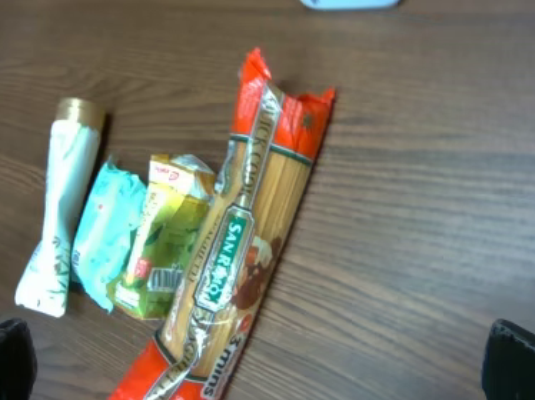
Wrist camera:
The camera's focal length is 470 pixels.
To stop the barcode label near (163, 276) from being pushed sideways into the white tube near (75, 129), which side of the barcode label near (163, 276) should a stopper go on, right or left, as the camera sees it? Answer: left
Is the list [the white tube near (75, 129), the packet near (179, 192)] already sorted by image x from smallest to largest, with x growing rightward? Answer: yes
